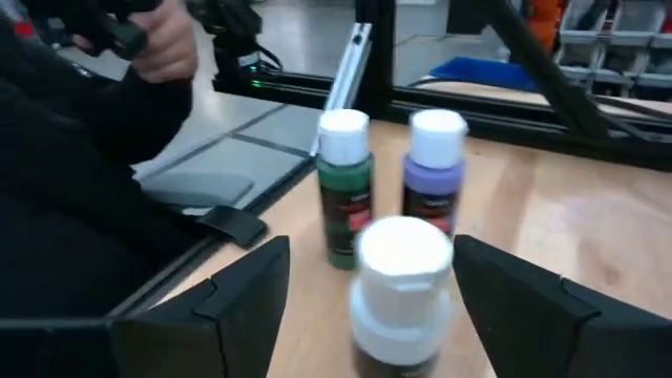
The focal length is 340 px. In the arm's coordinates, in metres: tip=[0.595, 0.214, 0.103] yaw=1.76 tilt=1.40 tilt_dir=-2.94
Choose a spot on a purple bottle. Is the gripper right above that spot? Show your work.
Purple bottle: at (433, 172)
Going straight down, the gripper lands at: (370, 249)
Error right in the image ~ 0.038 m
Error up in the image ~ 0.071 m
Image right, in the arm's axes = (cos(yaw), sin(yaw)) = (cos(1.76), sin(1.76)) = (-0.188, 0.982)
Image up, in the arm's axes = (-sin(yaw), cos(yaw)) = (-0.982, -0.188)
Move = error right * image right + error up * image up = 0.038 * (-0.188, 0.982) + 0.071 * (-0.982, -0.188) = (-0.077, 0.024) m
Goal = tip + move = (0.595, 0.214) + (-0.077, 0.024) = (0.518, 0.238) m
Distance to move = sqrt((-0.077)**2 + 0.024**2) = 0.081 m
Lined up (within 0.02 m)? 0.081 >= 0.02, so no
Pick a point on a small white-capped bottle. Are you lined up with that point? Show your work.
Small white-capped bottle: at (402, 289)
Going straight down, the gripper lands at: (370, 249)
Error right in the image ~ 0.007 m
Error up in the image ~ -0.019 m
Image right, in the arm's axes = (cos(yaw), sin(yaw)) = (cos(1.76), sin(1.76)) = (-0.188, 0.982)
Image up, in the arm's axes = (-sin(yaw), cos(yaw)) = (-0.982, -0.188)
Move = error right * image right + error up * image up = 0.007 * (-0.188, 0.982) + (-0.019) * (-0.982, -0.188) = (0.017, 0.010) m
Goal = tip + move = (0.595, 0.214) + (0.017, 0.010) = (0.612, 0.224) m
Distance to move = sqrt(0.017**2 + 0.010**2) = 0.01972 m
Lined up (within 0.02 m)? 0.01972 < 0.02, so yes
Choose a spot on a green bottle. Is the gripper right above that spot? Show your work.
Green bottle: at (344, 191)
Going straight down, the gripper lands at: (370, 249)
Error right in the image ~ -0.008 m
Error up in the image ~ 0.077 m
Image right, in the arm's axes = (cos(yaw), sin(yaw)) = (cos(1.76), sin(1.76)) = (-0.188, 0.982)
Image up, in the arm's axes = (-sin(yaw), cos(yaw)) = (-0.982, -0.188)
Move = error right * image right + error up * image up = -0.008 * (-0.188, 0.982) + 0.077 * (-0.982, -0.188) = (-0.074, -0.022) m
Goal = tip + move = (0.595, 0.214) + (-0.074, -0.022) = (0.521, 0.192) m
Distance to move = sqrt((-0.074)**2 + (-0.022)**2) = 0.077 m
Lined up (within 0.02 m)? 0.077 >= 0.02, so no
